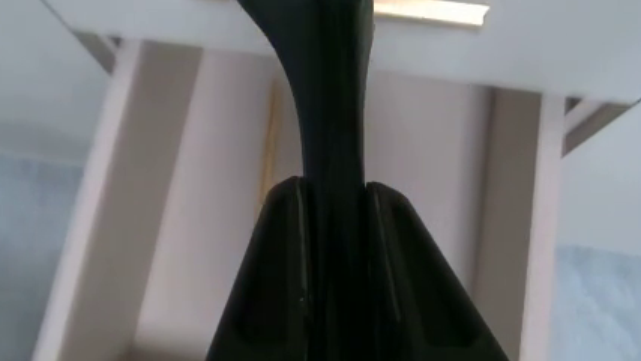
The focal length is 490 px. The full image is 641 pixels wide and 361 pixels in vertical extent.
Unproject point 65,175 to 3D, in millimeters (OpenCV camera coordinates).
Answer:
(-487, -10, 914)

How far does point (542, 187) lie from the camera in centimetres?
35.6

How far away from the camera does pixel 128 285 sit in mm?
443

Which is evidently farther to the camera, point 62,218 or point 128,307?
point 62,218

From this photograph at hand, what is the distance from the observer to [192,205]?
20.35 inches

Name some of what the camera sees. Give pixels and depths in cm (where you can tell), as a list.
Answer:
- chopstick (269, 136): 54.4 cm
- open drawer (92, 286): 37.7 cm
- black utensil (317, 75)

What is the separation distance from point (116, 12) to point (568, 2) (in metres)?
0.27

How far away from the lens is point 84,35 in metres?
0.36

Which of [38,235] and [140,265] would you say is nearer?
[140,265]

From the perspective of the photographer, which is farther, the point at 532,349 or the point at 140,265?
the point at 140,265

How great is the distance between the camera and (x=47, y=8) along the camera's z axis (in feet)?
1.09

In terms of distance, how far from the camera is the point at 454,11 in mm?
267

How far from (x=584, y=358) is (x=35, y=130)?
0.90 metres

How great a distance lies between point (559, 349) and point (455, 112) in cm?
51.9

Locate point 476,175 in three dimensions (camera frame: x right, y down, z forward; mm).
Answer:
(156, -5, 500)

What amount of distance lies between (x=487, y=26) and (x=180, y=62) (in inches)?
12.18

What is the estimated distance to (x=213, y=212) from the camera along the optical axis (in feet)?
1.70

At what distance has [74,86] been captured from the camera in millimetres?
454
